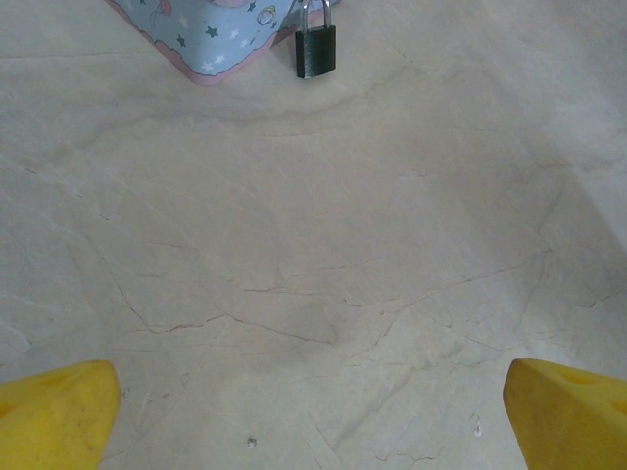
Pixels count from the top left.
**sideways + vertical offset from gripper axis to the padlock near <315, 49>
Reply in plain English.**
To center the padlock near <315, 49> on the tool axis, the gripper moves 0.5 cm to the right and 7.2 cm up.

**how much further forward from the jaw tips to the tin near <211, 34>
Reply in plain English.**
Looking down the gripper's axis, the fingertips are behind the tin near <211, 34> by 15.8 cm.

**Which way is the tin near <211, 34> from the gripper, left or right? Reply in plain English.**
Measured against the claw, the tin near <211, 34> lies left.

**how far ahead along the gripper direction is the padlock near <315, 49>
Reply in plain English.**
Ignoring sideways offset, the padlock near <315, 49> is ahead of the fingertips along the tool axis by 21.3 cm.

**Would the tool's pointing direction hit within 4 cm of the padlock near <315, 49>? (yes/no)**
no

